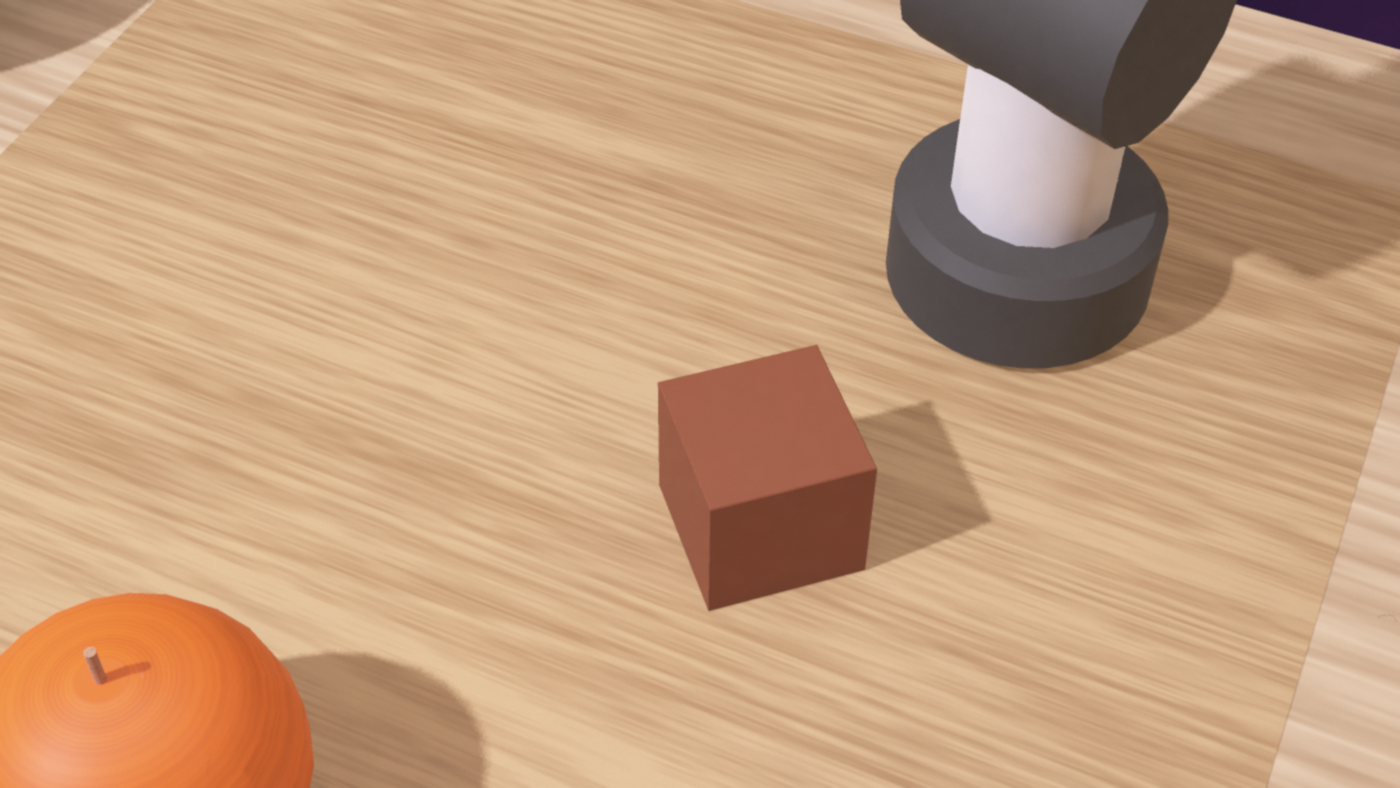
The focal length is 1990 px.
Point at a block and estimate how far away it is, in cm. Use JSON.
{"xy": [764, 476], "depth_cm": 47.3}
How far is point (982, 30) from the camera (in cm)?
48.3
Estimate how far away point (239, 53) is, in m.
0.64
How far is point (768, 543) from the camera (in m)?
0.48
